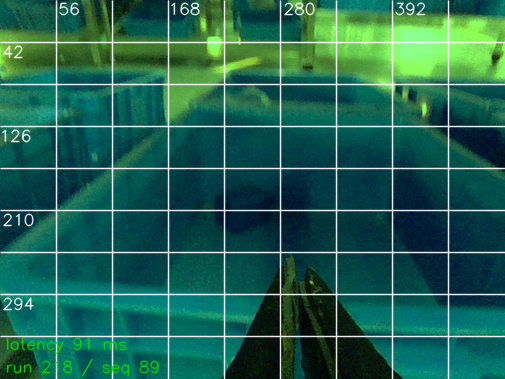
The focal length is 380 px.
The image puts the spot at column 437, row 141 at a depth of 16.4 inches.
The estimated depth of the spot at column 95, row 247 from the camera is 10.0 inches.
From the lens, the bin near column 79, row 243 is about 9.2 inches away.
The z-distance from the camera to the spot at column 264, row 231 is 21.1 inches.
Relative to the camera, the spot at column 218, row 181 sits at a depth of 23.1 inches.
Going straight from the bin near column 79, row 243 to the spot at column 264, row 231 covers 12.9 inches.
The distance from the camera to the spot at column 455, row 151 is 14.8 inches.
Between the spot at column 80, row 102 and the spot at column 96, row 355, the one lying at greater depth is the spot at column 80, row 102.
